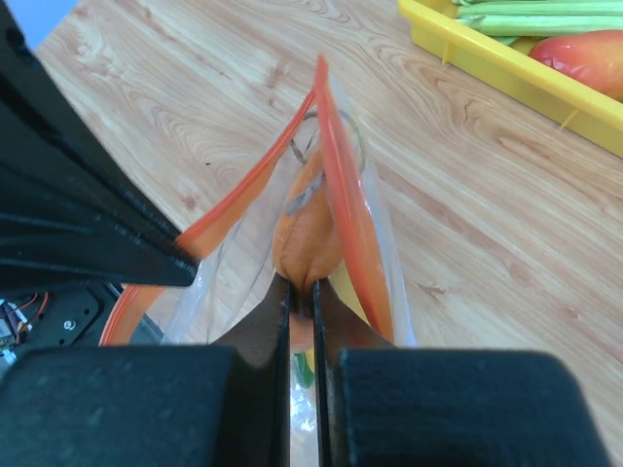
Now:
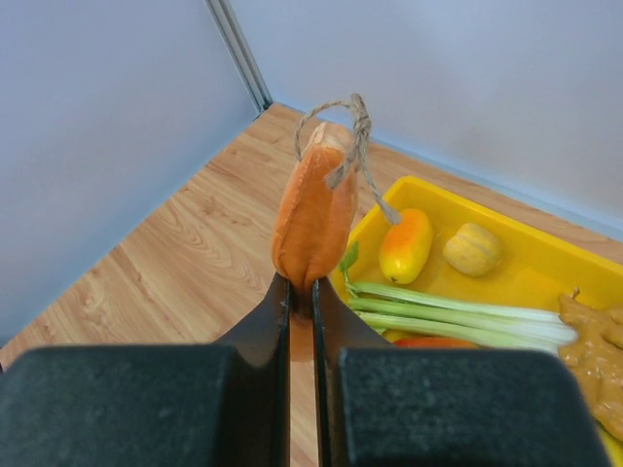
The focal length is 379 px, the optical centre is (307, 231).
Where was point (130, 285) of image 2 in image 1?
[138, 24]
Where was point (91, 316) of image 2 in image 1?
[91, 66]
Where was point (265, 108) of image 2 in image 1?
out of view
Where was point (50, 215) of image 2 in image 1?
out of view
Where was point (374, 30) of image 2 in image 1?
out of view
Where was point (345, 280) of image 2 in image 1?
out of view
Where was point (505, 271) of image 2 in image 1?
out of view
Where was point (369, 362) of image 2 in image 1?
on the gripper
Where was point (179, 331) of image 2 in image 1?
[221, 71]
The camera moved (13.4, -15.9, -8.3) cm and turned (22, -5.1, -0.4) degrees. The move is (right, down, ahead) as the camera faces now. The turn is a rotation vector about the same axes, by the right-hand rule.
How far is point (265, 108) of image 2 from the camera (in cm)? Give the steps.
In image 1: out of view, so can't triangulate
Estimated depth ≈ 87.2 cm
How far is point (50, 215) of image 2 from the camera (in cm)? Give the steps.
In image 1: out of view, so can't triangulate
Estimated depth ≈ 66.6 cm
